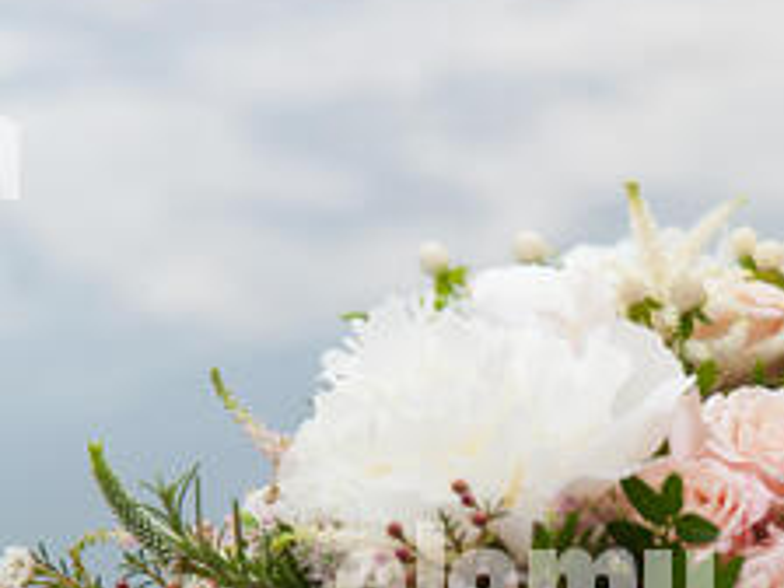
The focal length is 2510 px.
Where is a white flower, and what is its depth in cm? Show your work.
Location: (481, 407)
Edges: (281, 467), (666, 351)
Size in the image = sqrt((666 - 281)^2 + (467 - 351)^2) = 402 px
True size ≈ 12.6 cm
Distance = focal length * true size / size in the image = 2510 * 12.6 / 402 = 78.7 cm
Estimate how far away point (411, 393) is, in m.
0.79
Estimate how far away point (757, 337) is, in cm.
87.2
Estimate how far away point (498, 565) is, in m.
0.77
